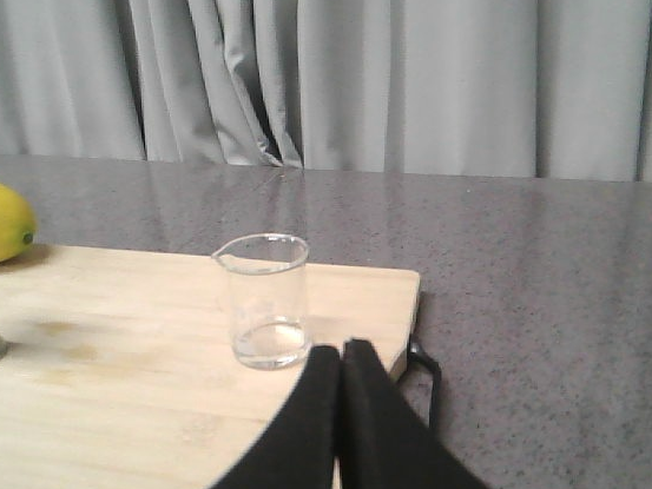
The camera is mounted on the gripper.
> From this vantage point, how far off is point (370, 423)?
Somewhere near 8.4 cm.
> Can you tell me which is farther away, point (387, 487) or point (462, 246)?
point (462, 246)
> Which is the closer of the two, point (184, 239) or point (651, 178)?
It's point (184, 239).
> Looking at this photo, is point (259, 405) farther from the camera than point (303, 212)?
no
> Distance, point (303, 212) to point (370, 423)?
Roughly 51.8 cm in a straight line.
